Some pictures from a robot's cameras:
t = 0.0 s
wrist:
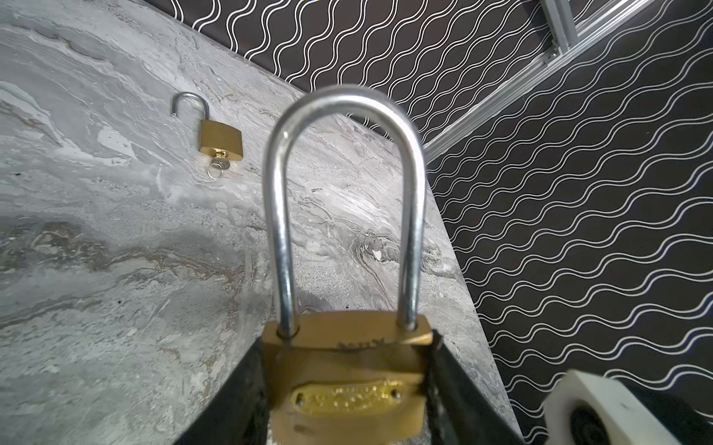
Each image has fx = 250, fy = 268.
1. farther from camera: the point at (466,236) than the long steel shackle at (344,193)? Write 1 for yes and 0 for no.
1
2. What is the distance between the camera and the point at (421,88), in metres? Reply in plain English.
The point at (421,88) sits about 0.602 meters away.
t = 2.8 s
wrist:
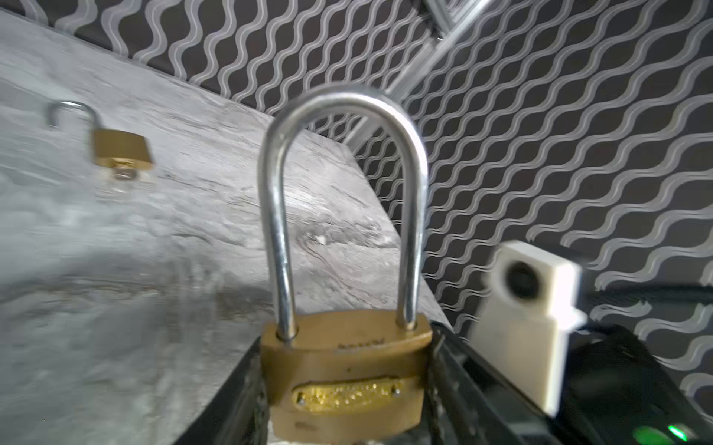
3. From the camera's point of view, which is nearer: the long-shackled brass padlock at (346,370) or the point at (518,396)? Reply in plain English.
The long-shackled brass padlock at (346,370), I think.
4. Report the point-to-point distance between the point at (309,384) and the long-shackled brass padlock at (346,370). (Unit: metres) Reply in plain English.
0.012 meters
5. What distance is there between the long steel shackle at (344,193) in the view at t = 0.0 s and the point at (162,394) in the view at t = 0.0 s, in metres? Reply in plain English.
That's roughly 0.326 meters.
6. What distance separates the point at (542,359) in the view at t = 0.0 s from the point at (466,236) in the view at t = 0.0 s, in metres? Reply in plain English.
0.283 meters or so.
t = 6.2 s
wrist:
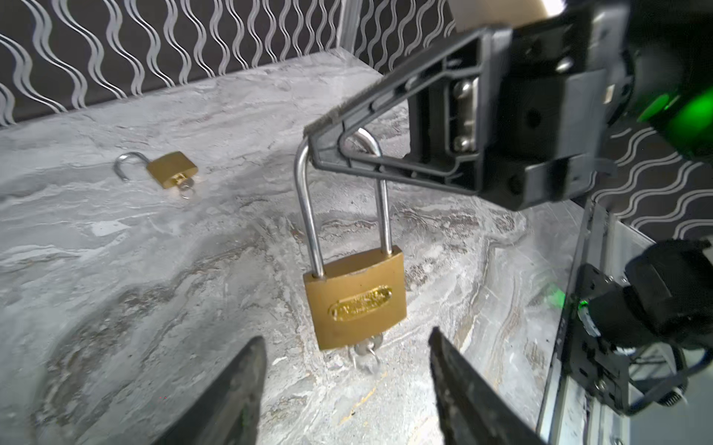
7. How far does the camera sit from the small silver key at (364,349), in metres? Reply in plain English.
Depth: 0.275 meters.
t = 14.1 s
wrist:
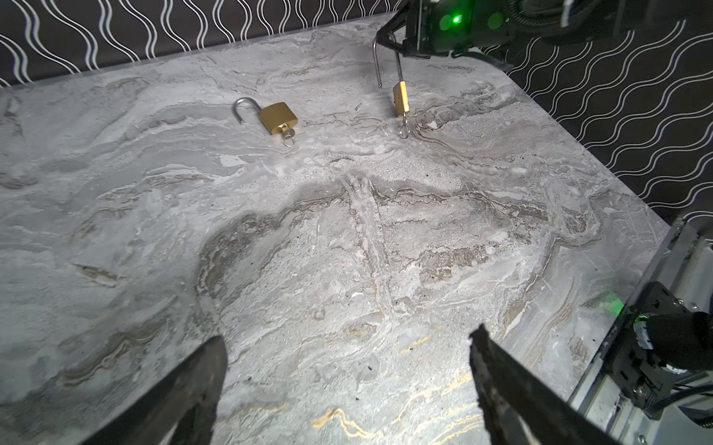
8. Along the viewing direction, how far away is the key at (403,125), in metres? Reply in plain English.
Depth: 0.458 meters.
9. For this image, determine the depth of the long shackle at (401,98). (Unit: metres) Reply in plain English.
Roughly 0.425 meters from the viewpoint.
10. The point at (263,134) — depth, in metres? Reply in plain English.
About 0.388 meters from the camera.
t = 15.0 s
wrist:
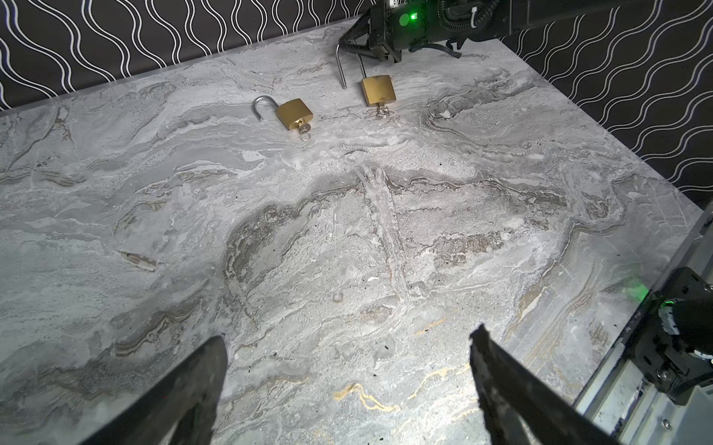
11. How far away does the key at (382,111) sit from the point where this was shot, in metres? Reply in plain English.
The camera is 0.458 meters from the key at (382,111).
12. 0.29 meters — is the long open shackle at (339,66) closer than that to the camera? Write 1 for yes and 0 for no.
0
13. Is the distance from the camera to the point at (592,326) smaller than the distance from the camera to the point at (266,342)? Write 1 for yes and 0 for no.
0
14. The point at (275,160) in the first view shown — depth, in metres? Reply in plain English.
Roughly 0.067 meters.
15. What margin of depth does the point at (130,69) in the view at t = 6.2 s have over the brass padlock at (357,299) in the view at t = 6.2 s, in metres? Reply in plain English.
My estimate is 0.312 meters.
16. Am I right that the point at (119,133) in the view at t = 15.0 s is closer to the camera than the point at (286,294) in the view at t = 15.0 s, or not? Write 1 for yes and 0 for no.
0
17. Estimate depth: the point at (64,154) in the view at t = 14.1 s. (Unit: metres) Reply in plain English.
It's about 0.315 meters away.
